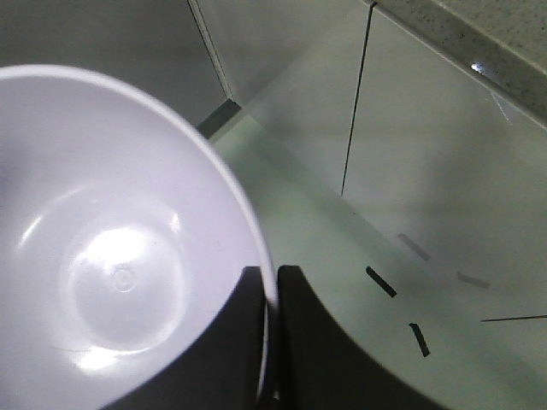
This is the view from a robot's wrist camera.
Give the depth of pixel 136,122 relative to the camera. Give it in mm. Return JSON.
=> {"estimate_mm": 141}
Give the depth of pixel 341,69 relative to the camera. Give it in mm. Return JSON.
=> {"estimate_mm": 584}
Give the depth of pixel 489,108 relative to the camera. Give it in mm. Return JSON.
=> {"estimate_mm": 408}
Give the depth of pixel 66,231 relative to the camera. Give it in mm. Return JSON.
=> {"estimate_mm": 161}
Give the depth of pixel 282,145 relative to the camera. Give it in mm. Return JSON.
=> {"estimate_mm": 1207}
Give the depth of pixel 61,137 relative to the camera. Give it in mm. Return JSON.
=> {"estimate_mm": 135}
